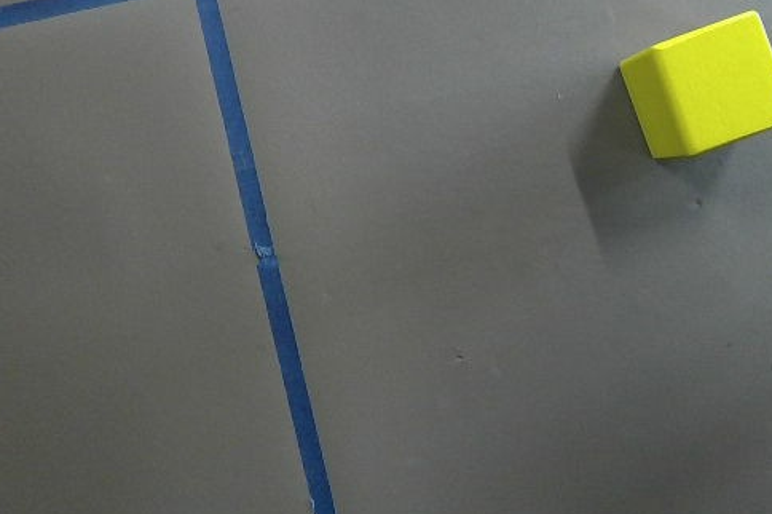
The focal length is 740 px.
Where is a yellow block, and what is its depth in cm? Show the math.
Position in the image: (710, 86)
Edge pixels: (685, 32), (727, 145)
Size in the image = √((727 - 685)² + (145 - 32)²) = 121 px
Physical size ≈ 5.0 cm
Depth = focal length × physical size / size in the image = 740 × 5.0 / 121 = 30.6 cm
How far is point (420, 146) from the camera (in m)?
0.349
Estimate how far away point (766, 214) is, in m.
0.358
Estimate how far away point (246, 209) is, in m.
0.343
